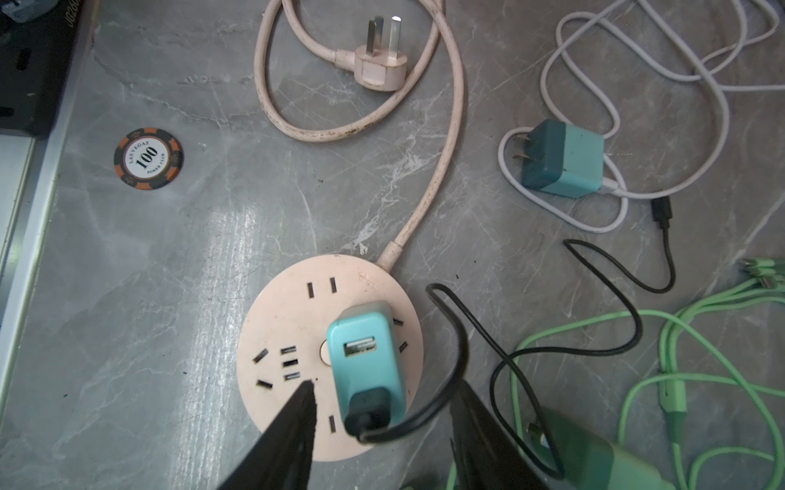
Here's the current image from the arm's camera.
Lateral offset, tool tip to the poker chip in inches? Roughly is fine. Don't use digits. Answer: left six inches
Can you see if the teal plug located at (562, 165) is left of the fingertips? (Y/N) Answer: N
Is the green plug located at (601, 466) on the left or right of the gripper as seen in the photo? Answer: right
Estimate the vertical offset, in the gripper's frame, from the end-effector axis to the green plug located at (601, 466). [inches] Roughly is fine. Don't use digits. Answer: down three inches
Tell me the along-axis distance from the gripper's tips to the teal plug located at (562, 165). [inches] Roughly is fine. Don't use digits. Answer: five inches
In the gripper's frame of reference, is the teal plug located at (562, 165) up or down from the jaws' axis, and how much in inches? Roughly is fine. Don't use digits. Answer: up two inches
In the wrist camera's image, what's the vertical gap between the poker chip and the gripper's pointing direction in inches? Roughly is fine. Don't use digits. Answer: up two inches
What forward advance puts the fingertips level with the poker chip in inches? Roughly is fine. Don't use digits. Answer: five inches
